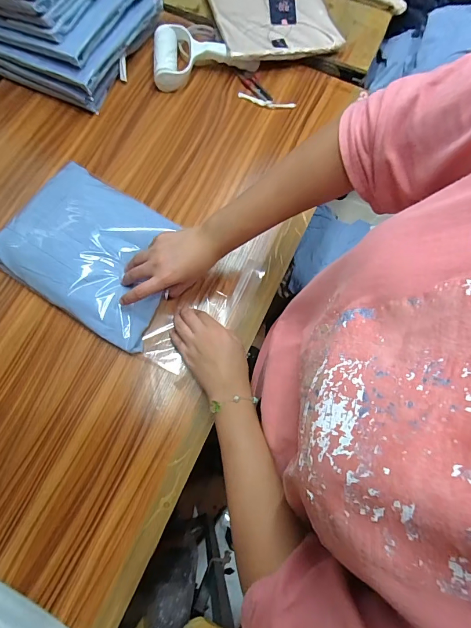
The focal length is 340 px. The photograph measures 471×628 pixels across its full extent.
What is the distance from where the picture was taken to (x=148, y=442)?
0.446m

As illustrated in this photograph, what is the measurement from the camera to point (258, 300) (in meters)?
0.523

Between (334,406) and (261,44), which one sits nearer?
(334,406)

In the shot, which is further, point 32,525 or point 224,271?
point 224,271

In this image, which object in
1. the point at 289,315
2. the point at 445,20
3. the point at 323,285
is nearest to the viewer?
the point at 323,285

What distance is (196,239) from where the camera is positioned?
438 mm

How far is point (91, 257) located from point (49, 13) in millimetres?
370

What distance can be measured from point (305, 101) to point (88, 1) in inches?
15.52

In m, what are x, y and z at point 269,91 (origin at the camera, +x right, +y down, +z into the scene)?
(0.059, -0.408, 0.653)

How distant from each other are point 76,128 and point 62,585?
0.687 metres

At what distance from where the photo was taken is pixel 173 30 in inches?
24.86

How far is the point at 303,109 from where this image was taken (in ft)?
2.134

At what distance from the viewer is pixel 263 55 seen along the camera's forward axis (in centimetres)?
63.5

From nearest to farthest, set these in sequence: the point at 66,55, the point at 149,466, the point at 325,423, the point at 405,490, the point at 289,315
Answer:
the point at 405,490
the point at 325,423
the point at 289,315
the point at 149,466
the point at 66,55

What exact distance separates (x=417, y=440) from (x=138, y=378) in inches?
14.63

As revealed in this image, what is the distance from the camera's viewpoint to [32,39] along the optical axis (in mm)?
534

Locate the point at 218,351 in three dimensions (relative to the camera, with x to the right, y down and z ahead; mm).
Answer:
(-22, 48, 433)

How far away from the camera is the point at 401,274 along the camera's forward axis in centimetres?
22.4

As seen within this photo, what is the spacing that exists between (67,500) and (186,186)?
50.2 centimetres

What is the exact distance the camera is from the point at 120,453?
43.7 cm

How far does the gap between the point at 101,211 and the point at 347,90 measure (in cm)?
52.1

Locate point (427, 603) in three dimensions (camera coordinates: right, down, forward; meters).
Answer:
(0.081, 0.124, 0.149)
